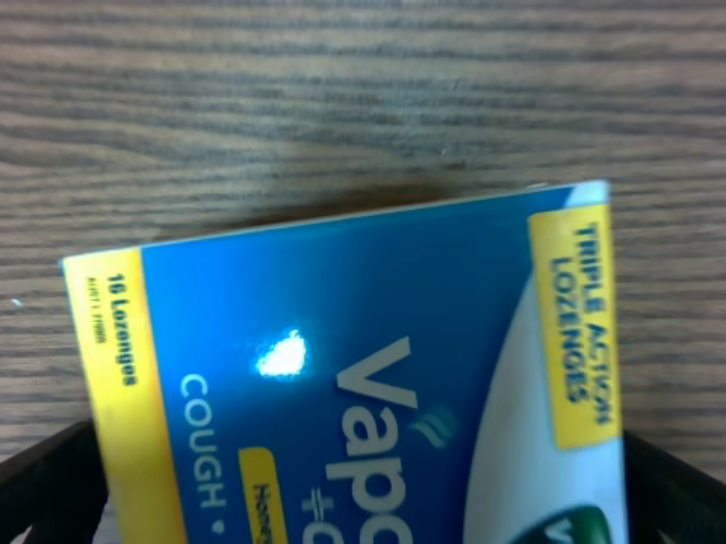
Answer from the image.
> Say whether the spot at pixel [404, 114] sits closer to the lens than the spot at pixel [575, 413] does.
No.
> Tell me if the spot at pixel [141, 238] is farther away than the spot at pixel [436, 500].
Yes.
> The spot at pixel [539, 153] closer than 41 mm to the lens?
No.
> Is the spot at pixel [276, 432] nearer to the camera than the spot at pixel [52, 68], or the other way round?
The spot at pixel [276, 432].
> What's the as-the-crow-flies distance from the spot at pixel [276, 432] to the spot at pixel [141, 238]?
55 mm.
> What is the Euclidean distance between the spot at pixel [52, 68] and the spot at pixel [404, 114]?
73 mm.
